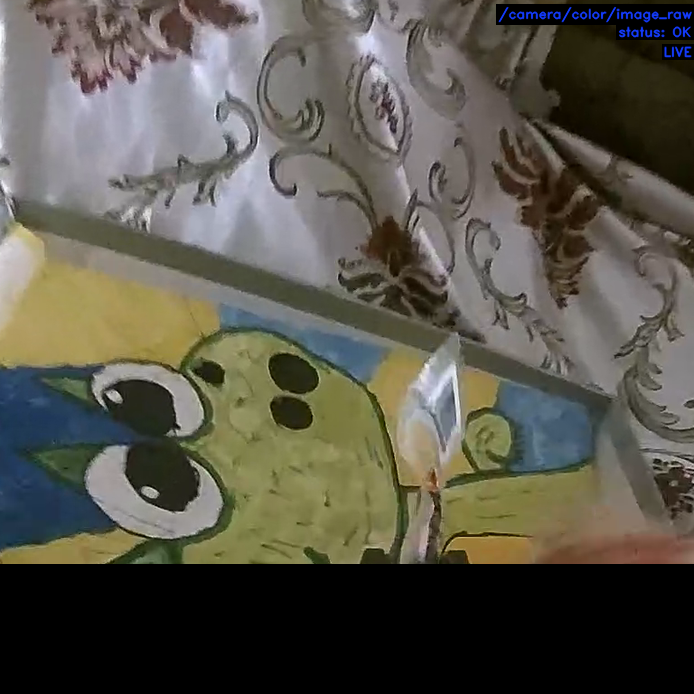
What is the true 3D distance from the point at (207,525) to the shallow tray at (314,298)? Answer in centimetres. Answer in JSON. {"result_cm": 13}
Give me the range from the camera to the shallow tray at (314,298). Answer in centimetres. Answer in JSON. {"result_cm": 33}
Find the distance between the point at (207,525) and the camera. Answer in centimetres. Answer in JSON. {"result_cm": 24}
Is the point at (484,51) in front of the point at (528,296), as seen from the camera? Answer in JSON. {"result": false}
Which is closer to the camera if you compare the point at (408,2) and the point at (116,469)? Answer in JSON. {"result": "point at (116,469)"}
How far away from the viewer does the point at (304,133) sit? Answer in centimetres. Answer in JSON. {"result_cm": 40}
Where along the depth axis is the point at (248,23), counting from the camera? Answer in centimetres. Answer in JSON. {"result_cm": 39}
